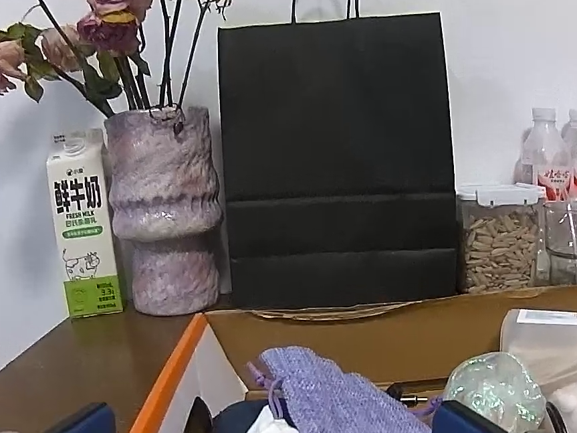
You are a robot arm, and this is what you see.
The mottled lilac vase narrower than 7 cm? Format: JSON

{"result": false}

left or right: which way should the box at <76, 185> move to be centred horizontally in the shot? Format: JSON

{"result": "right"}

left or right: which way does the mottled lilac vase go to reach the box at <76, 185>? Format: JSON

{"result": "left"}

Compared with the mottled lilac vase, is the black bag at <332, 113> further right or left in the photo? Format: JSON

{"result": "right"}

